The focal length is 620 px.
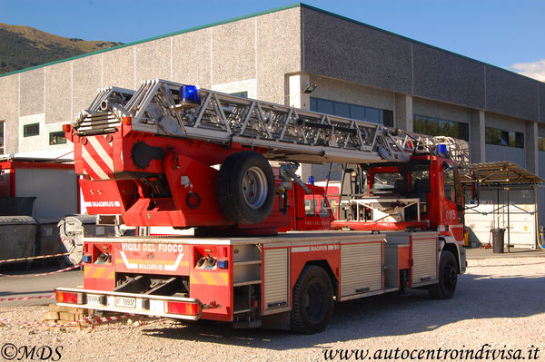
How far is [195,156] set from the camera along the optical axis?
855cm

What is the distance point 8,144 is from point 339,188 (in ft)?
98.7

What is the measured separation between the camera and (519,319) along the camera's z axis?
1012 centimetres

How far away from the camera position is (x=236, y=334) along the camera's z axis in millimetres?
9086

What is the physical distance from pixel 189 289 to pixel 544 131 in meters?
43.5

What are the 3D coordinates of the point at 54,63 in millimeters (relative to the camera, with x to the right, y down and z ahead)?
(-12207, -6598, 34875)

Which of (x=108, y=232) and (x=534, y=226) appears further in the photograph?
(x=534, y=226)

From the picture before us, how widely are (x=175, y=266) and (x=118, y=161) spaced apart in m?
1.60

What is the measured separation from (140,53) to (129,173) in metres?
24.0

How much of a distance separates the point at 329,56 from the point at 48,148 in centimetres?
1803

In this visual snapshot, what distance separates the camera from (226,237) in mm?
8914

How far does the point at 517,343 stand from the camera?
830 cm

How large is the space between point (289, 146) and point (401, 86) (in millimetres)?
21165

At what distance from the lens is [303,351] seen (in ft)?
25.7

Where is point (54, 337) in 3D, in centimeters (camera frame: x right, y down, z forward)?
(-301, 218, 865)

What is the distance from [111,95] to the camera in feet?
27.3

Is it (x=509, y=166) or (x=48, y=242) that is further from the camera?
(x=509, y=166)

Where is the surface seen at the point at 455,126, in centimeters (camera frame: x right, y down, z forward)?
(1044, -311, 3559)

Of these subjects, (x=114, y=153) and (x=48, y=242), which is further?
(x=48, y=242)

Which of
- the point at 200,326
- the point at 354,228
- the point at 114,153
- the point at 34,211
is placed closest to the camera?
the point at 114,153

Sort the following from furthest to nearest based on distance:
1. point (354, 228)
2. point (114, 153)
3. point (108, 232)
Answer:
point (108, 232), point (354, 228), point (114, 153)

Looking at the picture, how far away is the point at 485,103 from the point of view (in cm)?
3688

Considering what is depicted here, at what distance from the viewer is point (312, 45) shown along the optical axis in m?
25.1
